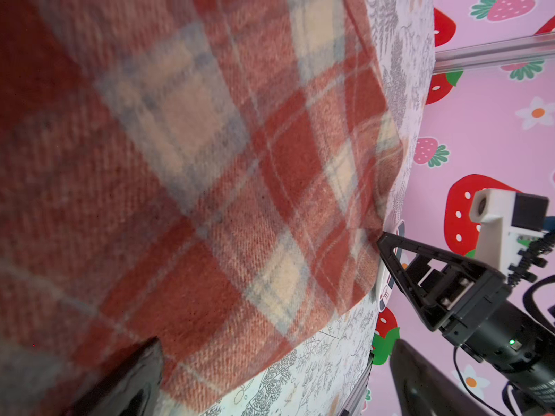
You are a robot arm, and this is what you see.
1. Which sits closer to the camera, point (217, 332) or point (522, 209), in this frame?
point (217, 332)
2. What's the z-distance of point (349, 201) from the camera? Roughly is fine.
0.20 meters
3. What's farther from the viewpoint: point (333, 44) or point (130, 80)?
point (333, 44)
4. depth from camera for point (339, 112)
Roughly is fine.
0.16 meters
